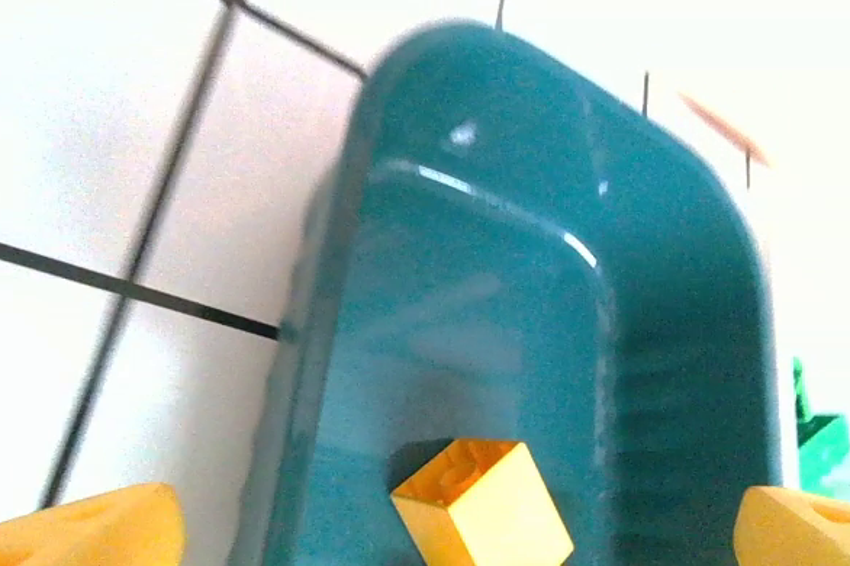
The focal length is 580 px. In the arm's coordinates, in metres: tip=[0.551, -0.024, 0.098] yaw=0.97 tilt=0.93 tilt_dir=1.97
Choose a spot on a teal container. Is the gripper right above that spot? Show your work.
Teal container: pixel (527, 269)
Spot straight below the gripper: (281, 495)
Gap right in the image: about 0.090 m
Gap up in the image: about 0.082 m
Image right, in the arm's axes = (cos(yaw), sin(yaw)) = (cos(0.97), sin(0.97)) = (0.565, 0.825)
Image up, in the arm's axes = (-sin(yaw), cos(yaw)) = (-0.825, 0.565)
Move = gap right * image right + gap up * image up = 0.090 * (0.565, 0.825) + 0.082 * (-0.825, 0.565) = (-0.017, 0.121) m
New position = tip + move = (0.551, -0.024) + (-0.017, 0.121) = (0.534, 0.097) m
Distance to move = sqrt((-0.017)^2 + 0.121^2) = 0.122 m
Lined up (within 0.02 m)? 0.122 >= 0.02, so no
